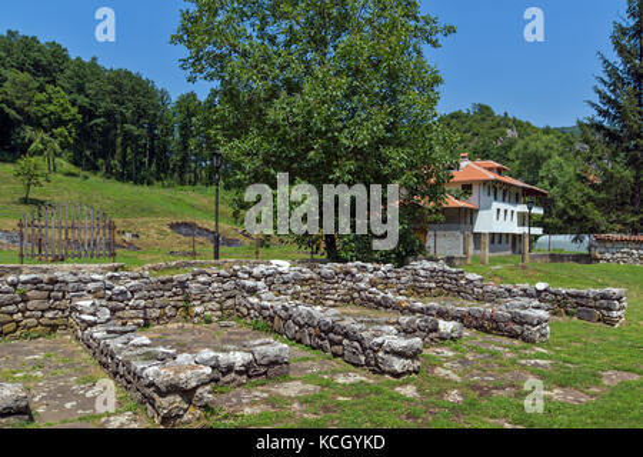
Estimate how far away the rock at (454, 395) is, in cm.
569.9
